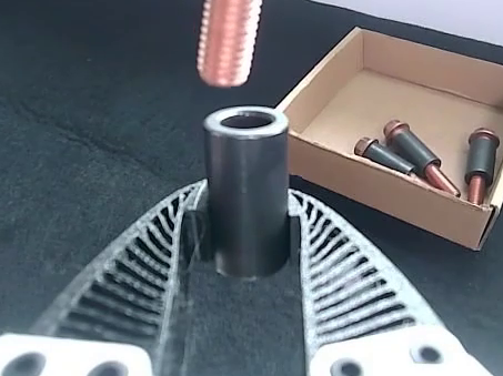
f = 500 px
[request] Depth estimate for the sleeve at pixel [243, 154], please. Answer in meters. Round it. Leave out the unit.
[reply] 0.11
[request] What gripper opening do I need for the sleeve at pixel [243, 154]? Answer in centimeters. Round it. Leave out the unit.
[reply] 2
